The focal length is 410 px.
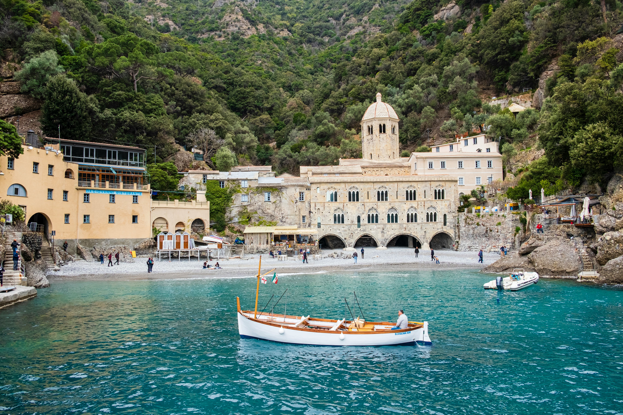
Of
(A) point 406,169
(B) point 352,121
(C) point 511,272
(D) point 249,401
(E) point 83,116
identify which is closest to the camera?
(D) point 249,401

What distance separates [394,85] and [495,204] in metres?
38.3

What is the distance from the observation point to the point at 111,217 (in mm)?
39375

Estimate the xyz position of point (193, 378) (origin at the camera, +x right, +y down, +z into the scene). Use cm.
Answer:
(-364, 527, 1250)

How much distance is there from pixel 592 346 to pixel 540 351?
207cm

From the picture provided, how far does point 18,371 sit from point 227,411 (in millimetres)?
7315

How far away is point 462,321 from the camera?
18594mm

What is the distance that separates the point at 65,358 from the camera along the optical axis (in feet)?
45.3

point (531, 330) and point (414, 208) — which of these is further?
point (414, 208)

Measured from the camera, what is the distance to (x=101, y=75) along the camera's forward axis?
172 ft

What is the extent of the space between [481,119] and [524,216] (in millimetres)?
22188

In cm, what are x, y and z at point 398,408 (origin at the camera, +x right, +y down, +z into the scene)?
(225, 520, 1049)

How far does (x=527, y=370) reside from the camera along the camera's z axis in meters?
12.9

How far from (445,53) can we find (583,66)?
29.4 metres

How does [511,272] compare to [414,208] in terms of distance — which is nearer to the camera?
[511,272]

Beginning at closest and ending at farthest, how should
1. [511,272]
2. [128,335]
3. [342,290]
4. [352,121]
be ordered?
[128,335] → [342,290] → [511,272] → [352,121]

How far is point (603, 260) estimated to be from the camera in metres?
27.2

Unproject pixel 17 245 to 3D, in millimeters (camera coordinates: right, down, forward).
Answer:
(-18459, 2384, 25406)

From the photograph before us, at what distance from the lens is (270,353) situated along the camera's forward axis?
1493cm

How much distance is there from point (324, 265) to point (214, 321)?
1773cm

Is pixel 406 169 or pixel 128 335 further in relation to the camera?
pixel 406 169

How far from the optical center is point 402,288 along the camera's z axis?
26.5 metres

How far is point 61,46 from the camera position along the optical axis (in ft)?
169
